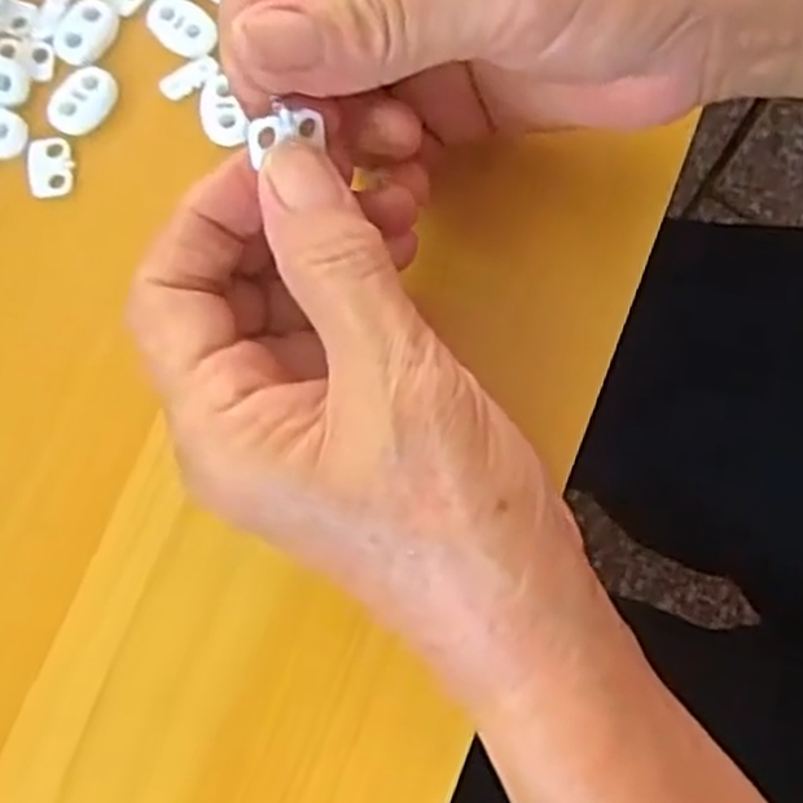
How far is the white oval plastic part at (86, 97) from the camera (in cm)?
27.9
